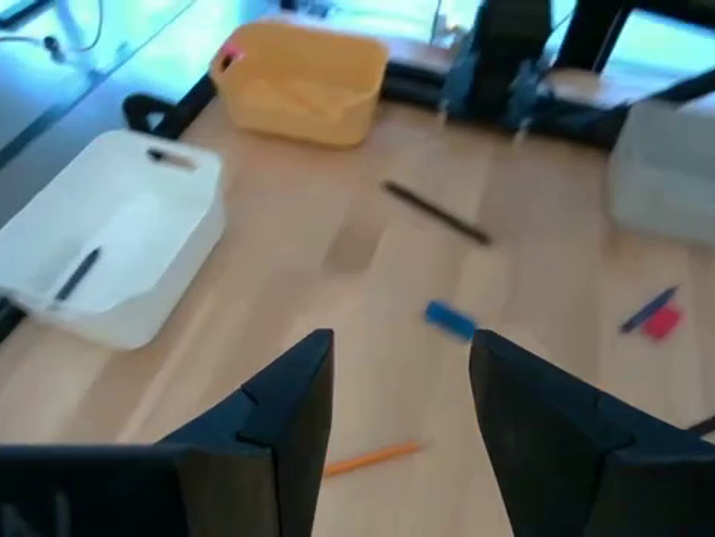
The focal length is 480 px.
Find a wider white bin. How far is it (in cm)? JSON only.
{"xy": [131, 202], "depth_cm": 53.6}
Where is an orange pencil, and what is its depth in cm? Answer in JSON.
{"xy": [399, 449], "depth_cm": 39.1}
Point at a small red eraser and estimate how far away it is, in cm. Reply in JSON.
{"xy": [663, 319], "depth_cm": 47.4}
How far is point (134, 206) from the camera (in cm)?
53.3
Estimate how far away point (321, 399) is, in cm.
9.0
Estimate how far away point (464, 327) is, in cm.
46.1
